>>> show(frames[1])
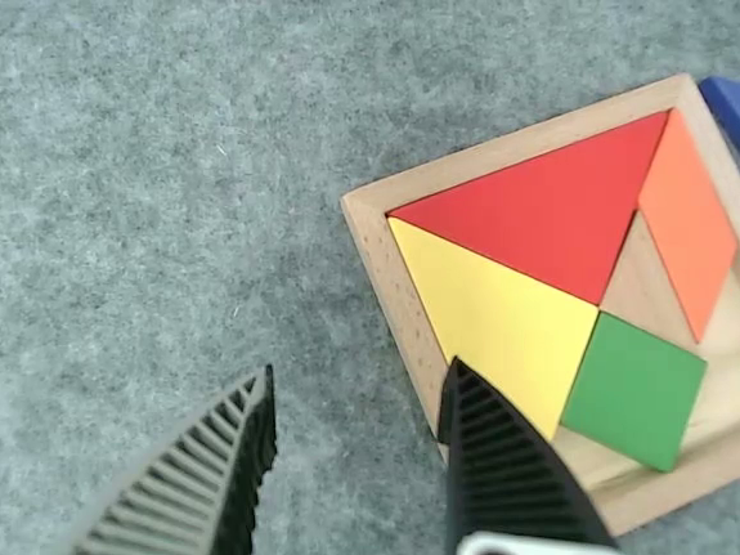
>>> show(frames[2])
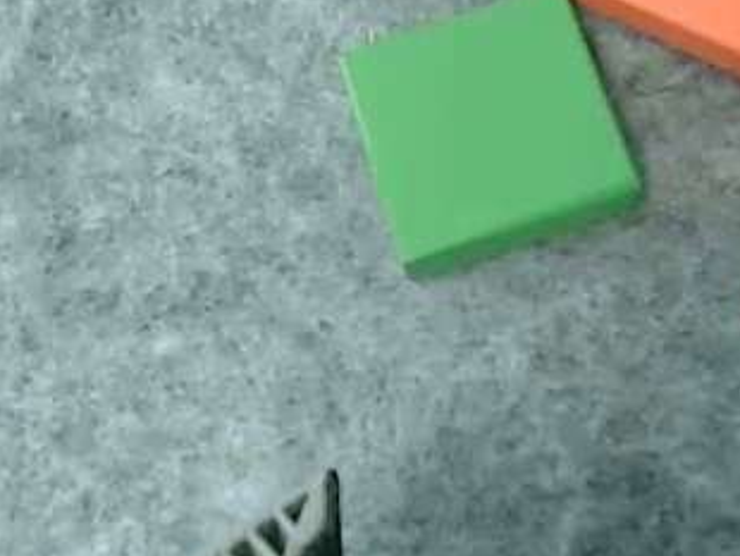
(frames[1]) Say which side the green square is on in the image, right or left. right
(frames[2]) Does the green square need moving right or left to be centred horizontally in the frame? left
